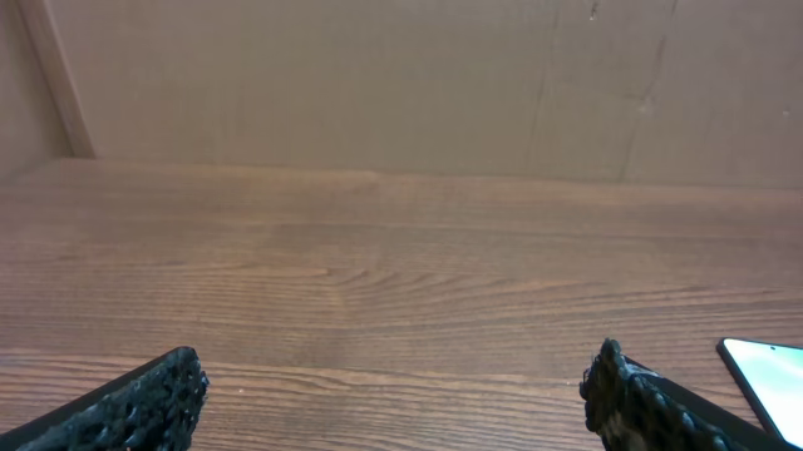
Is the phone at pixel column 765, row 363 located on the left relative to the gripper in this image? Return a boolean.
false
Along the approach direction, how far is the phone at pixel column 765, row 363 past the fingertips? Round it. Reply in plain English.
Around 16 cm forward.
